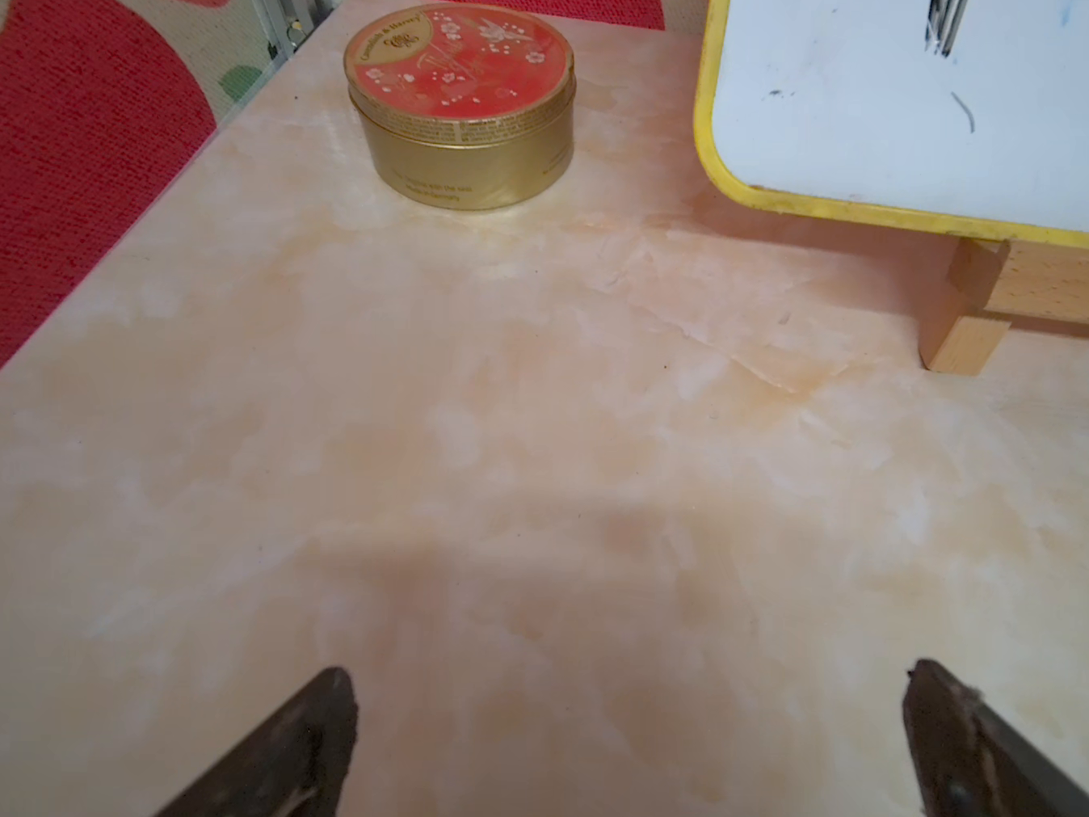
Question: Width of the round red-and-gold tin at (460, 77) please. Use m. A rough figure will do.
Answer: Roughly 0.09 m.

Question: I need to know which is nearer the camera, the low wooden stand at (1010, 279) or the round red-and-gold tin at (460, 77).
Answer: The low wooden stand is closer.

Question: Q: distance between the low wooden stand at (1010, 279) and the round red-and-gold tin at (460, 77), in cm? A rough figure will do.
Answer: Around 21 cm, point to point.

